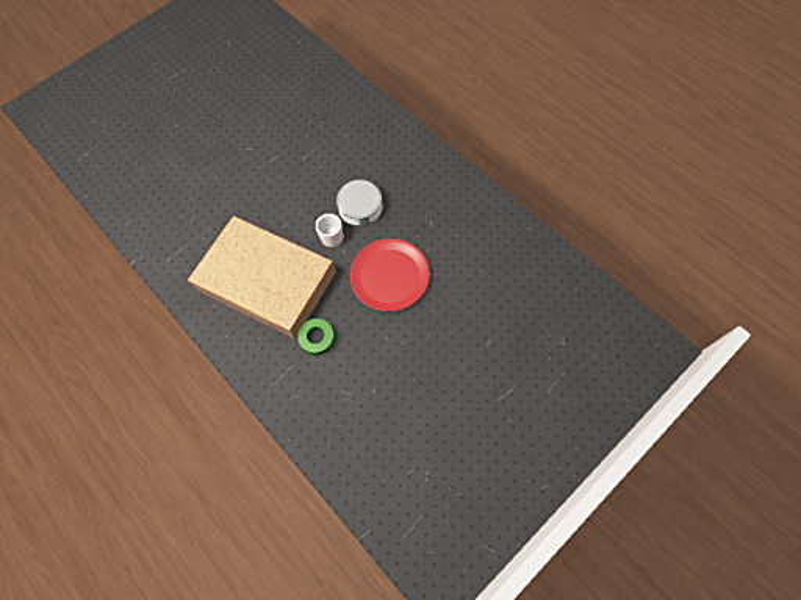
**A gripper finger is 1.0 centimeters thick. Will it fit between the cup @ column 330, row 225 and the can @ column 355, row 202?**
Yep.

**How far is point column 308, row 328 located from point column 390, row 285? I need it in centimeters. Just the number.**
16.6

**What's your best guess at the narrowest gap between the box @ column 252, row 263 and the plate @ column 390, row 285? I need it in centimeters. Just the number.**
2.9

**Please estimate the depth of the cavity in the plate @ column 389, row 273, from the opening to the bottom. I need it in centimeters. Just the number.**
0.8

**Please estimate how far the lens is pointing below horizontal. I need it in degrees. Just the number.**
67

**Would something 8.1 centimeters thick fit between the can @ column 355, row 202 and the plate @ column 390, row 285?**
Nope.

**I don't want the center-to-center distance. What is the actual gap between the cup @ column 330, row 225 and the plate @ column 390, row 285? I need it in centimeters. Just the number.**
4.6

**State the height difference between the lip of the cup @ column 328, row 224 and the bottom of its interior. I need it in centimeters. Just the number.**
4.3

